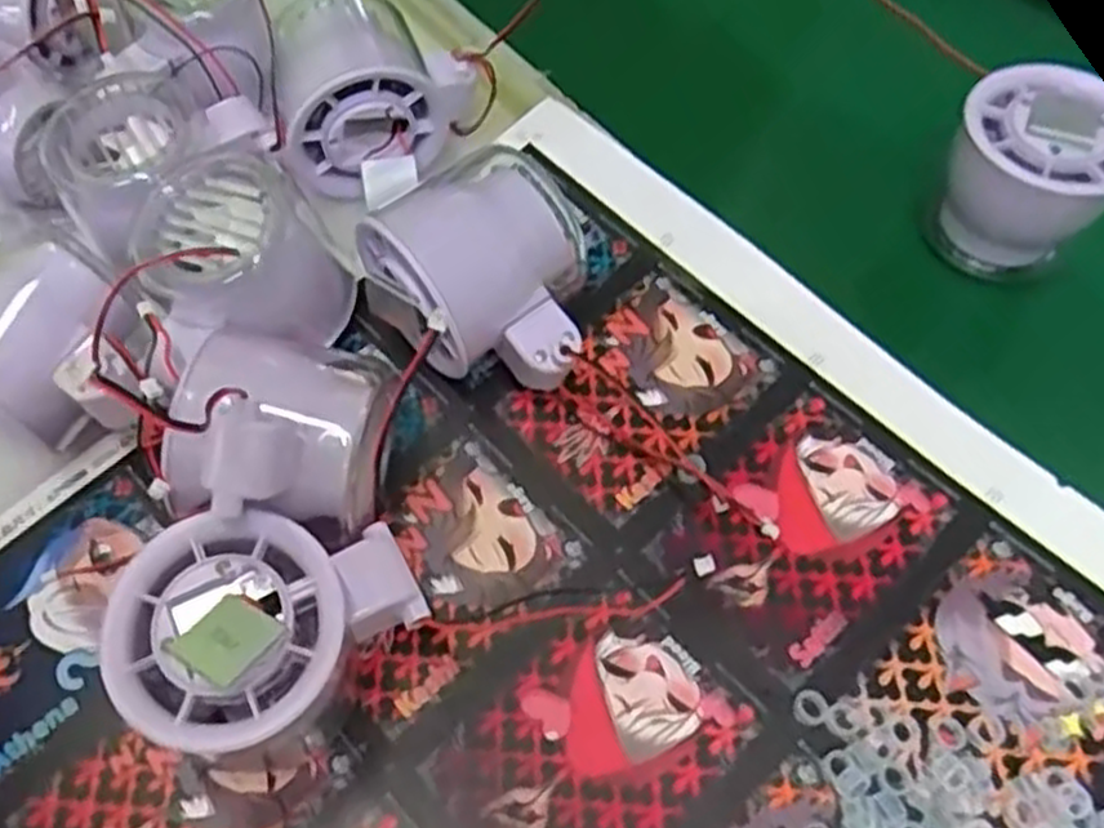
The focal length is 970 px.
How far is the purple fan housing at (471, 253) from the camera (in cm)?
31.9
